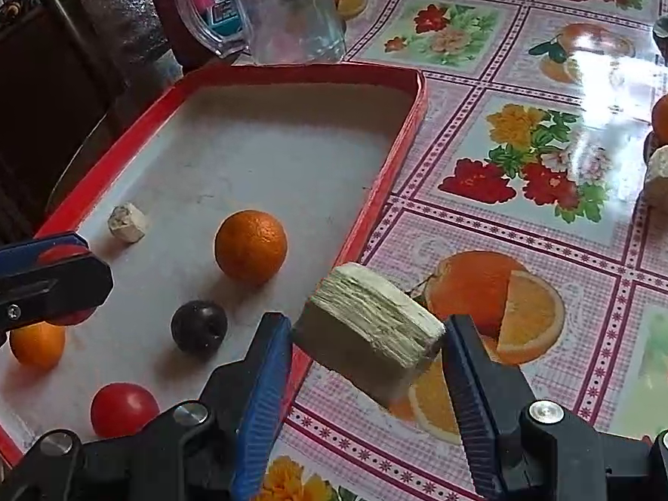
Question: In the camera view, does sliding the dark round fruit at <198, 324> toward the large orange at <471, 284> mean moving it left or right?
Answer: Right

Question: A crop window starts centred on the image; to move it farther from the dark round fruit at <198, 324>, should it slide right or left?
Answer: Right

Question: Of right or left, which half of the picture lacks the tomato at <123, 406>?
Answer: Right

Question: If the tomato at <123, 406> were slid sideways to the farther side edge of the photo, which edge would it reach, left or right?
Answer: Right

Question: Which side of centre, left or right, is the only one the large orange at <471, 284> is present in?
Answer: Right

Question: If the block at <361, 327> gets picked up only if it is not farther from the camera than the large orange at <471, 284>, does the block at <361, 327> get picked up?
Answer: Yes

